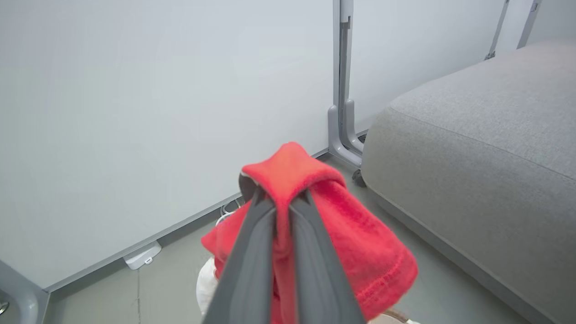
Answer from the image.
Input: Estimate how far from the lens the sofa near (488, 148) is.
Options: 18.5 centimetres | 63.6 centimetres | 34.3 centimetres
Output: 34.3 centimetres
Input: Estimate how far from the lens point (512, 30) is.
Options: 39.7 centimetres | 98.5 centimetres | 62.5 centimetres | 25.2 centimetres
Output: 98.5 centimetres
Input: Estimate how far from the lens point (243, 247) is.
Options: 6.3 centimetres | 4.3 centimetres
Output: 6.3 centimetres
